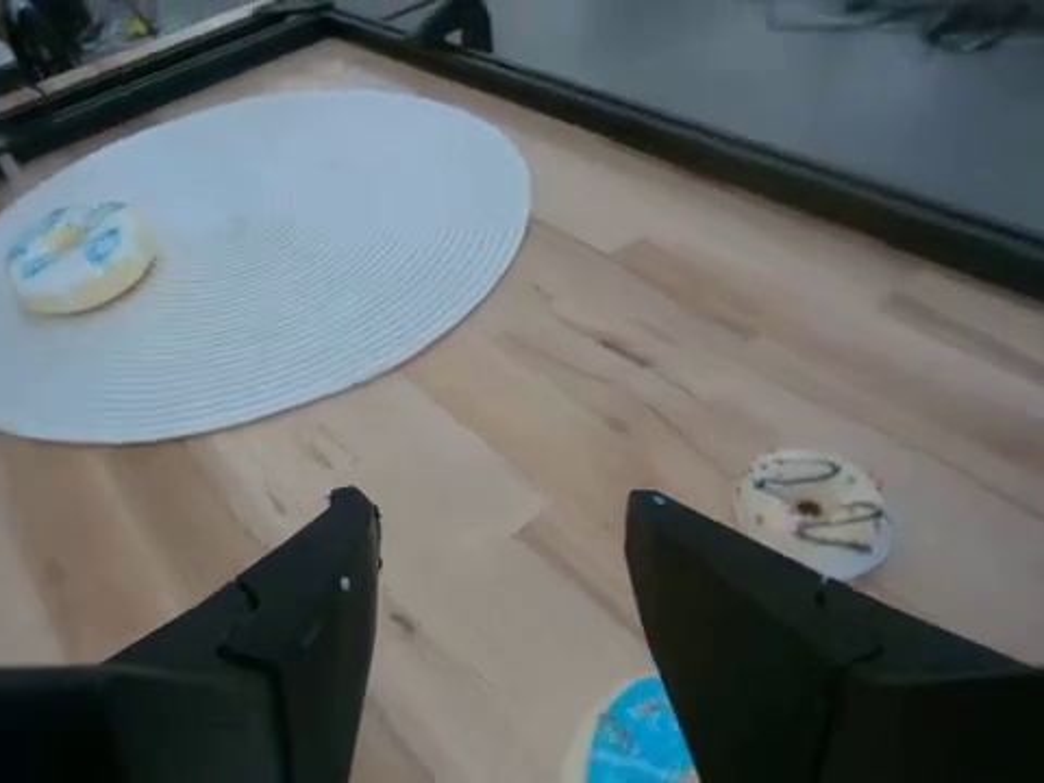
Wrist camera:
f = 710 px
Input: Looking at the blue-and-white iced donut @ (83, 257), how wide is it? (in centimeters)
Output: 7.6
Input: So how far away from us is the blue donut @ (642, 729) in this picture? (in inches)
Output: 7.1
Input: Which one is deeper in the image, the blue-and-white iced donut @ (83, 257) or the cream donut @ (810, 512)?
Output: blue-and-white iced donut
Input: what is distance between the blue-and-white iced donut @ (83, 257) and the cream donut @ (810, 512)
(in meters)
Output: 0.371
